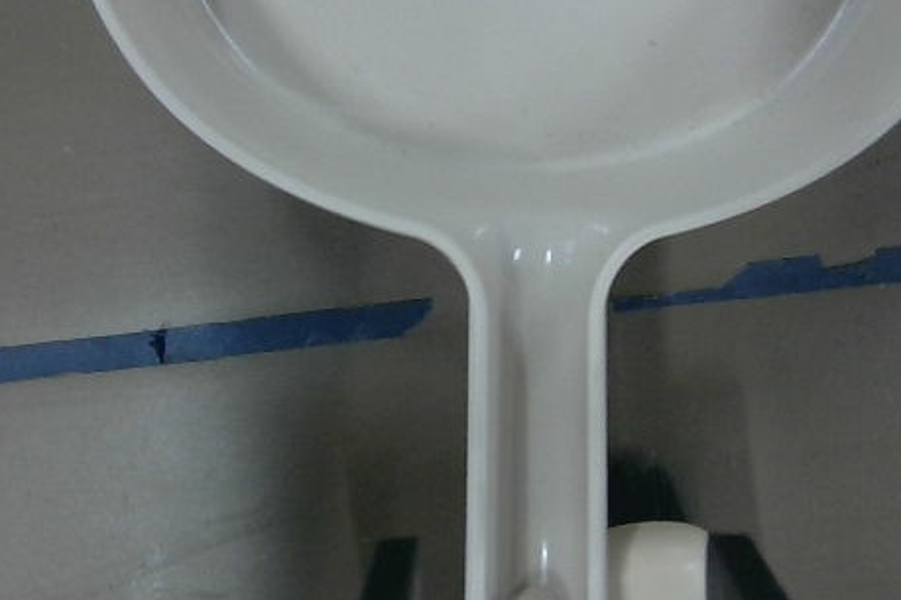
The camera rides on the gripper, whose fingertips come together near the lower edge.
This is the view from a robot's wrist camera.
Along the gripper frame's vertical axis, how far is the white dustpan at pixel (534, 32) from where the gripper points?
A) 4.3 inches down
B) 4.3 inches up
B)

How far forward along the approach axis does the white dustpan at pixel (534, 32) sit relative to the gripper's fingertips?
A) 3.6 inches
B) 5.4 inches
A)

